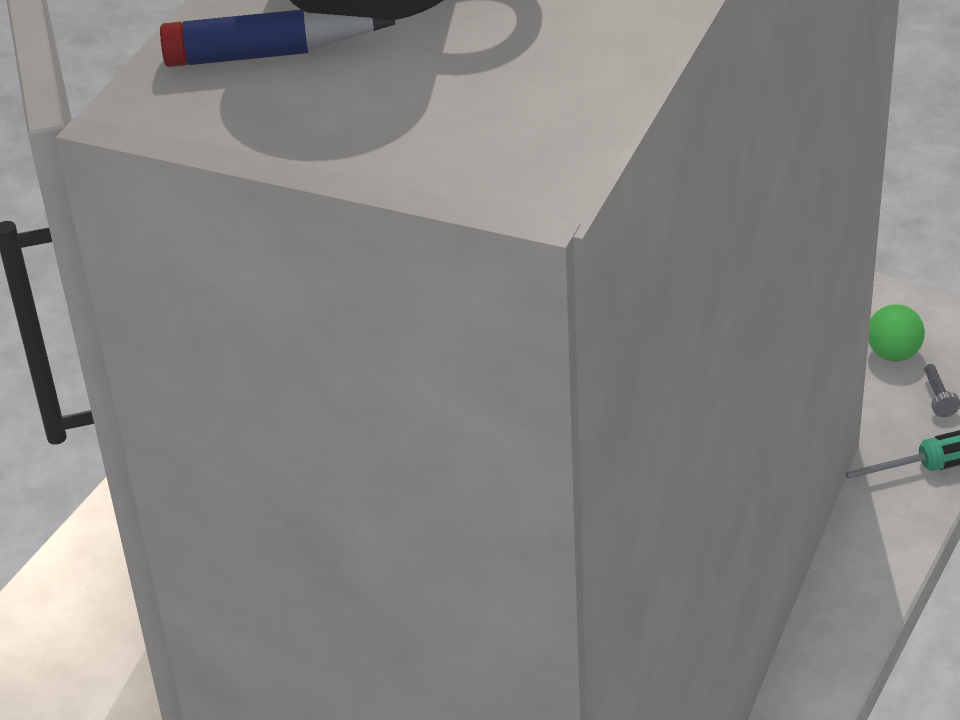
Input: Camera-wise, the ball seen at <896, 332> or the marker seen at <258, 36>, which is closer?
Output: It's the marker.
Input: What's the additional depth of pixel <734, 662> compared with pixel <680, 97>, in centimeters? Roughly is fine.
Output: It's 37 centimetres deeper.
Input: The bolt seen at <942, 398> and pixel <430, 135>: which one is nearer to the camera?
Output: Pixel <430, 135> is closer.
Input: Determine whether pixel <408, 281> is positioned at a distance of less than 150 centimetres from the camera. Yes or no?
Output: yes
